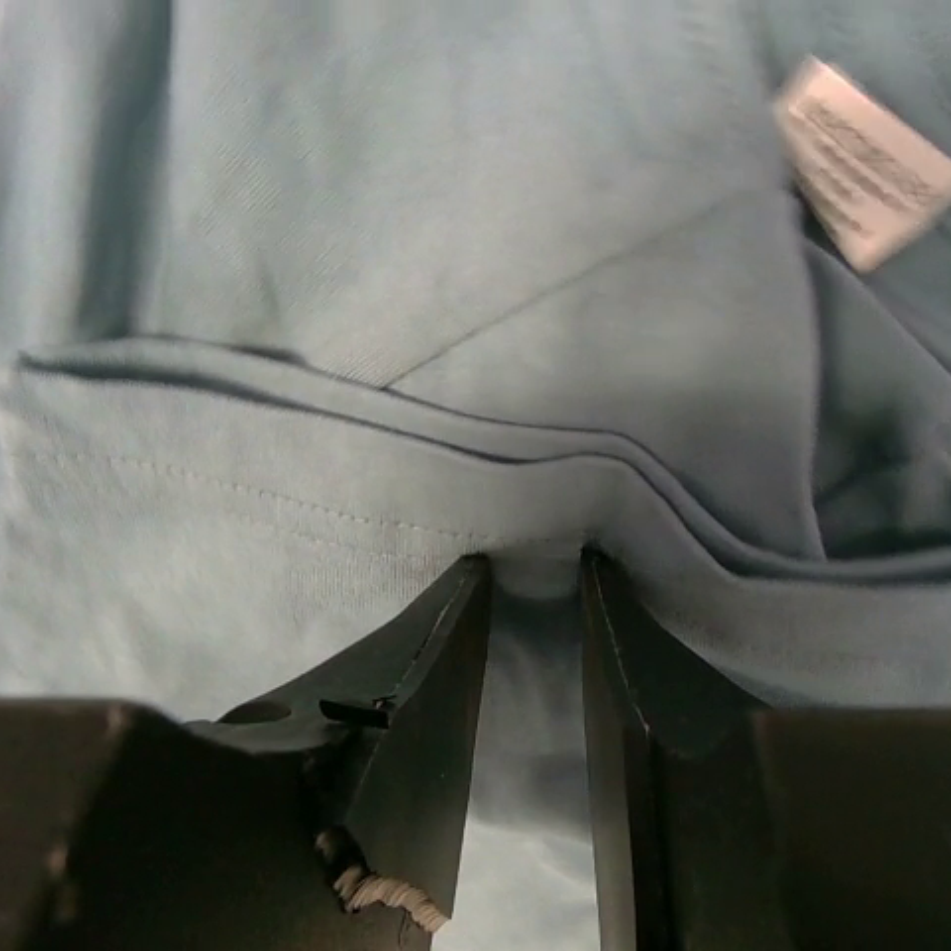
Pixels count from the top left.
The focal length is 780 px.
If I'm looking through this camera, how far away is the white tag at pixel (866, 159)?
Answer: about 108 millimeters
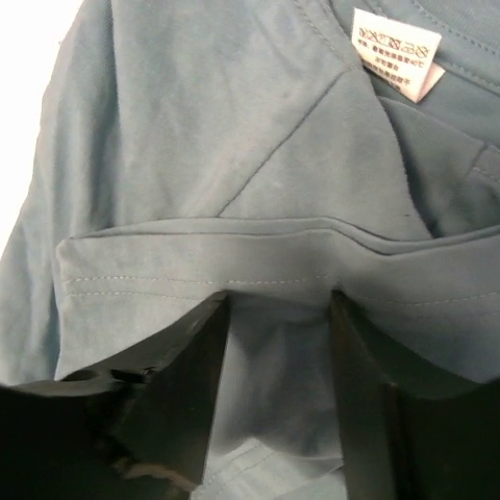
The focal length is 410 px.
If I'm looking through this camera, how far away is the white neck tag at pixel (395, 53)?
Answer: about 118 millimeters
